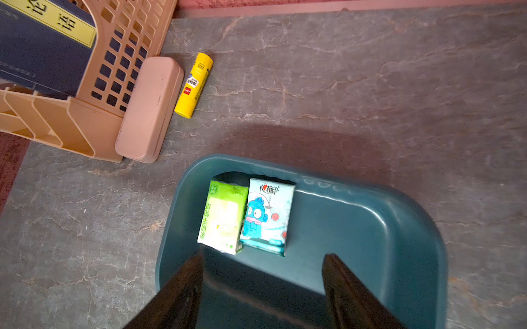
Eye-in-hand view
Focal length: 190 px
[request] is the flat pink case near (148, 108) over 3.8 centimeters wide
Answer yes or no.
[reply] Yes.
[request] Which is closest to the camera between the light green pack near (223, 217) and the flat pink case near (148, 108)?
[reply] That's the light green pack.
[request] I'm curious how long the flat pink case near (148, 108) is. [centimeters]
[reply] My estimate is 16.2 centimeters.
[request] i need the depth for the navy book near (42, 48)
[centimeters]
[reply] Depth: 26.2 centimeters.
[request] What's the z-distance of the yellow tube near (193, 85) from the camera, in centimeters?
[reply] 28.4 centimeters.
